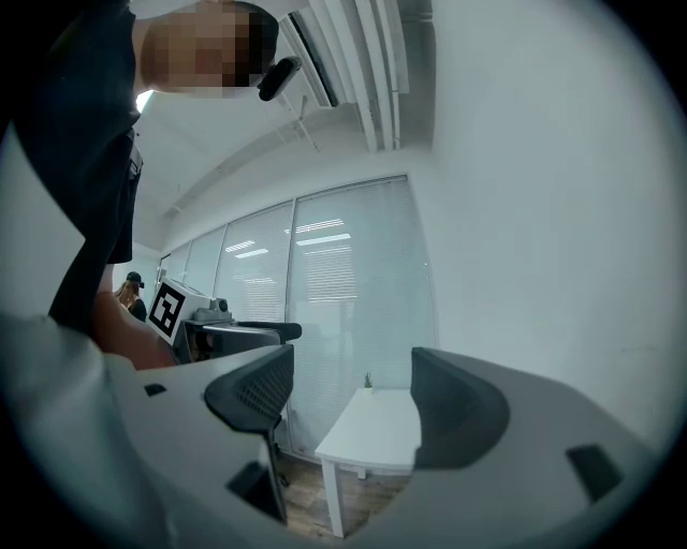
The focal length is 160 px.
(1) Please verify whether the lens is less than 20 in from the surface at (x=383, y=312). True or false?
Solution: false
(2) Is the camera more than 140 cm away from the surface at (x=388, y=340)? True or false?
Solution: false
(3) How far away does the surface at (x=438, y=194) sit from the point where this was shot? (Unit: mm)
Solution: I'd say 1158 mm.
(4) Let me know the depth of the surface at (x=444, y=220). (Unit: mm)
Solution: Close to 1086 mm.
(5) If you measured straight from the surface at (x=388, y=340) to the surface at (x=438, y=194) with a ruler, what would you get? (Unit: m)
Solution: Close to 1.19 m.
